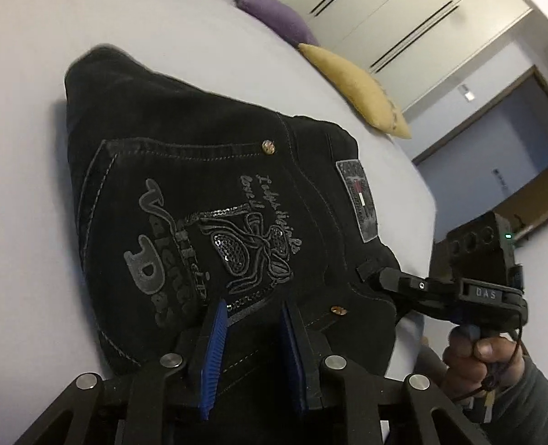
Measure the straight-line distance from the black pants at (187, 198) to the spot at (109, 221). (in centimeters)
Answer:
4.5 cm
How much distance lies between the spot at (117, 81) and the spot at (168, 271), point to point? (in centimeters)
Answer:
12.1 cm
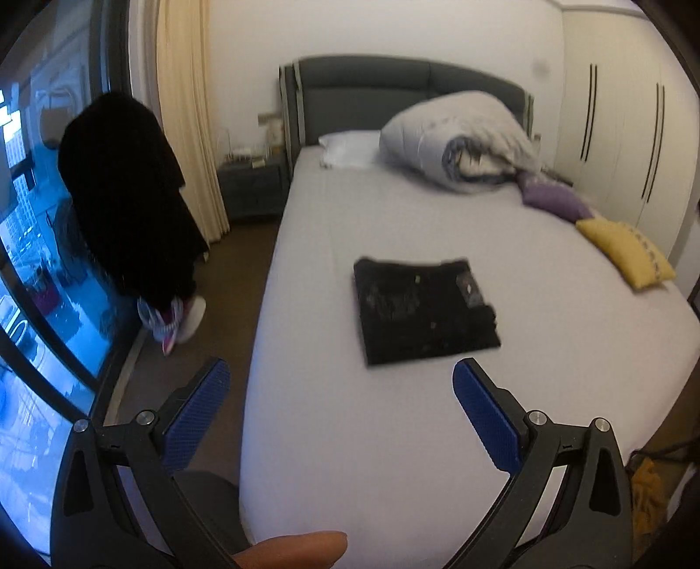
Measure the straight-line distance from the grey bed at (350, 419) to the rolled duvet at (455, 139). (in centimeters)
Answer:
118.2 cm
How much distance lies between the spot at (273, 82) and the spot at (429, 417), point to point? (in centimeters)
Answer:
240.9 cm
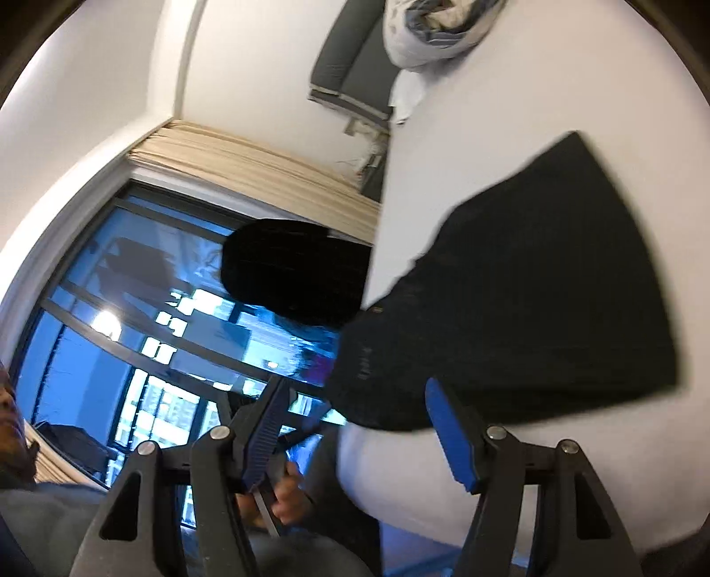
Measure the straight-line distance from the spot at (358, 199) to the spot at (297, 219). (in centimeters)
Answer:
59.5 cm
How much distance lies between the spot at (206, 103) and the spot at (499, 448), point to point? (in centimeters)
Answer:
290.3 cm
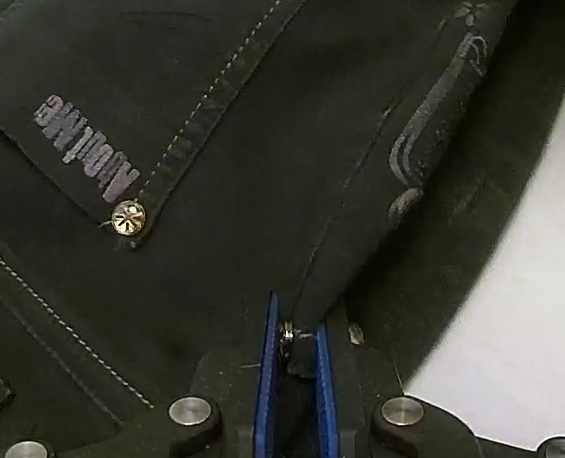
Measure the straight-line distance from the spot at (403, 445) to the spot at (352, 407). (in centimeters)
Answer:
1.3 cm
How much distance lies between the spot at (400, 457) and the spot at (216, 453), point to point? (in centimeters)
Answer:
2.7 cm
